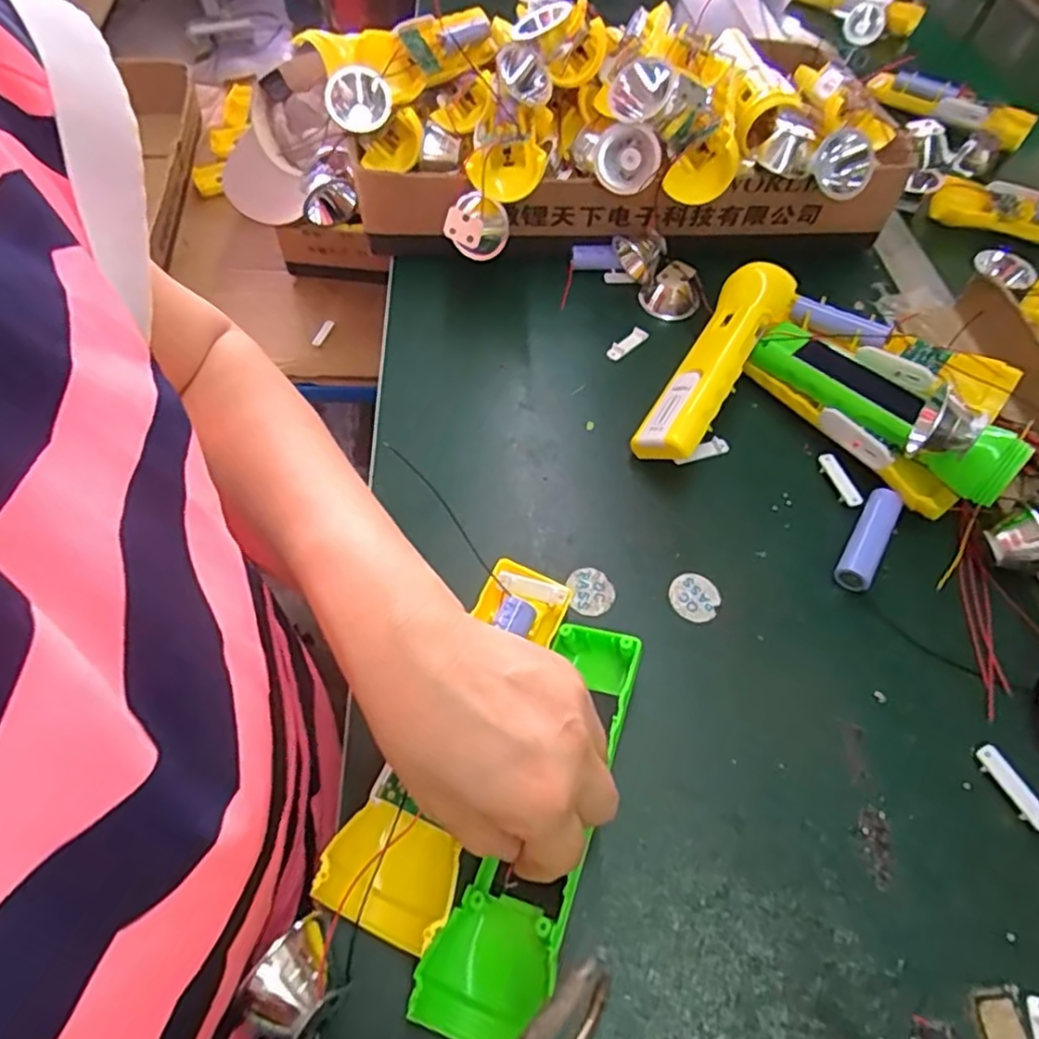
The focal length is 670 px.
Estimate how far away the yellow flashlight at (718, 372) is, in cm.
43.6
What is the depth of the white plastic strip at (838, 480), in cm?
40.7
